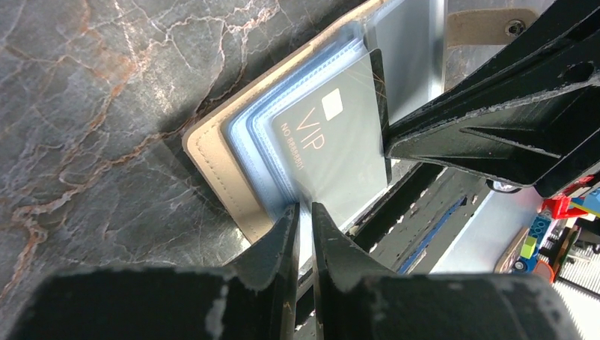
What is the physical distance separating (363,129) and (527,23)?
0.11 meters

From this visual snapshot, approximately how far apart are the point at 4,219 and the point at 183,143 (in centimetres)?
4.9

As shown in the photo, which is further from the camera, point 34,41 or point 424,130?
point 424,130

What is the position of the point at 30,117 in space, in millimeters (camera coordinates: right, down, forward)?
(-67, -13, 82)

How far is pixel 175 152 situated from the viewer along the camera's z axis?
0.11 metres

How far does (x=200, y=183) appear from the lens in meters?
0.12

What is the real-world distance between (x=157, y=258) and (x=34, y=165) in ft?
0.16

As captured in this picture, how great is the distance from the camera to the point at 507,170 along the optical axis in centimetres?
16.4

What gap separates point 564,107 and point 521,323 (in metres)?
0.16

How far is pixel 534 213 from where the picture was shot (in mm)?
679

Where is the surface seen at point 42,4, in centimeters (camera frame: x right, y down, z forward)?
(-6.0, -3.8, 7.6)

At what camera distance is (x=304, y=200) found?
5.90 inches

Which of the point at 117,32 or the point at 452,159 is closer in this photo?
the point at 117,32

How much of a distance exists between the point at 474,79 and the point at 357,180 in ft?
0.24

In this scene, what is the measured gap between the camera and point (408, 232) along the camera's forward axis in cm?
26.2

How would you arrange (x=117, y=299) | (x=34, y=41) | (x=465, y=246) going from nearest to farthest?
(x=117, y=299) < (x=34, y=41) < (x=465, y=246)

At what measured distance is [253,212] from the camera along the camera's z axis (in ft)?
0.45

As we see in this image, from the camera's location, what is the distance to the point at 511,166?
16.4 cm

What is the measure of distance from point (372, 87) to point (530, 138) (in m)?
0.08

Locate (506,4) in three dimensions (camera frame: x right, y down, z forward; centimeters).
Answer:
(16.2, -13.0, 24.8)

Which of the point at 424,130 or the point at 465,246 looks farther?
the point at 465,246

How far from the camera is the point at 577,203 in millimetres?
658

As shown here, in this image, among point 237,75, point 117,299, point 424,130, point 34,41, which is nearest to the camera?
point 117,299
